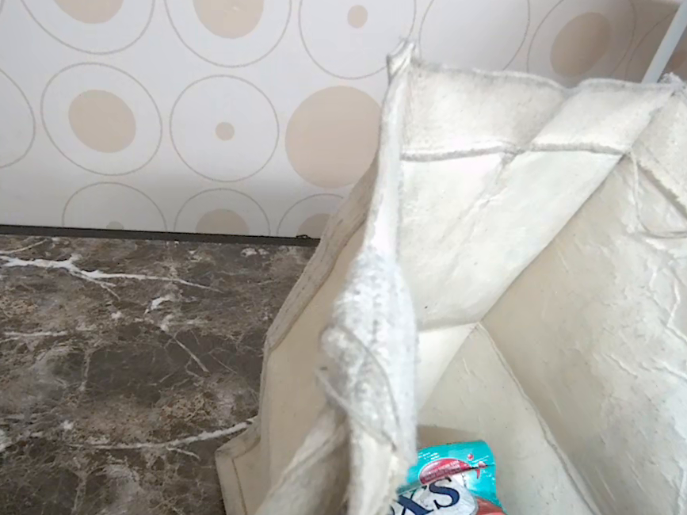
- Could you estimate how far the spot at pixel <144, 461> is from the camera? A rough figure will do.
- 37 centimetres
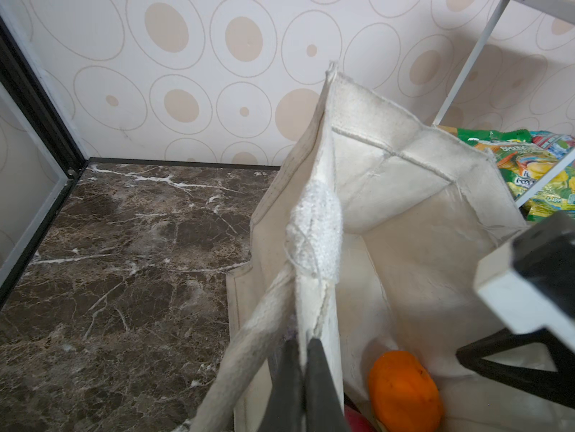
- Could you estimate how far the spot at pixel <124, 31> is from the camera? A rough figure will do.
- 37 centimetres
